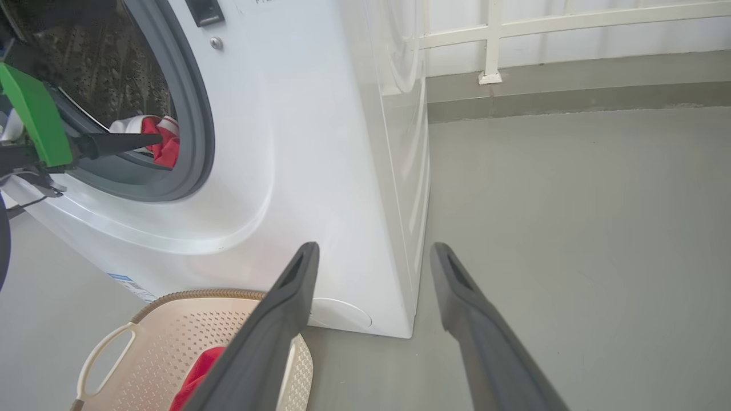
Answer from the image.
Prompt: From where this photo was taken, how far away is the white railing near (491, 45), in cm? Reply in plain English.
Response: The distance from the camera to the white railing near (491, 45) is 74.7 cm.

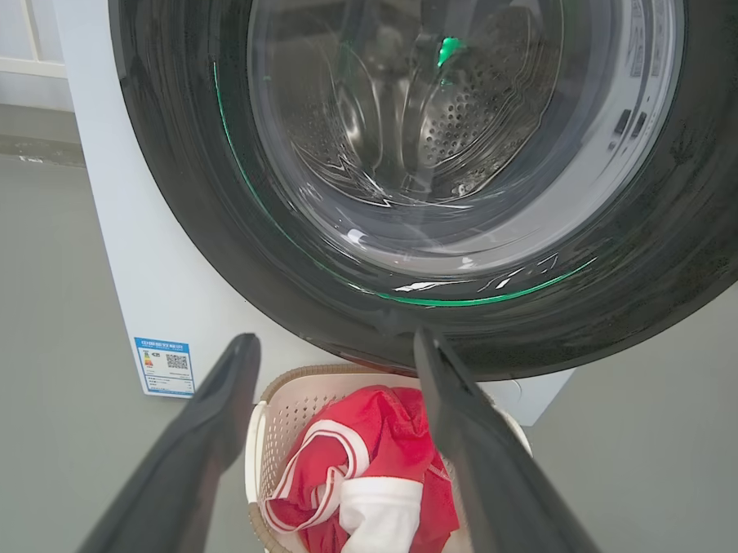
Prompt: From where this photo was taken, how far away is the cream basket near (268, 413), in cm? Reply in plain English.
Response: The distance from the camera to the cream basket near (268, 413) is 41.3 cm.

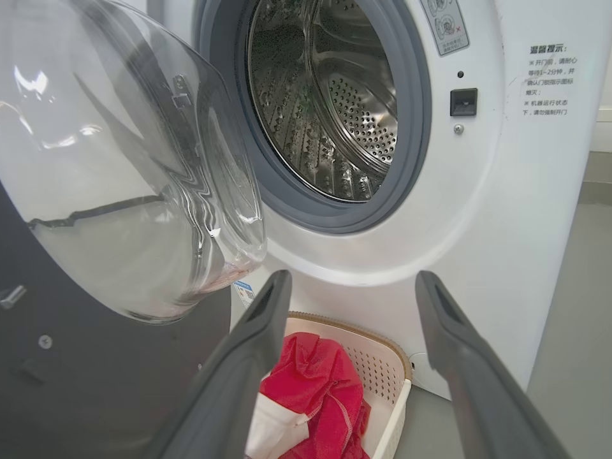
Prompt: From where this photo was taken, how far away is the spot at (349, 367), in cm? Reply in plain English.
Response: The distance from the camera to the spot at (349, 367) is 39.6 cm.

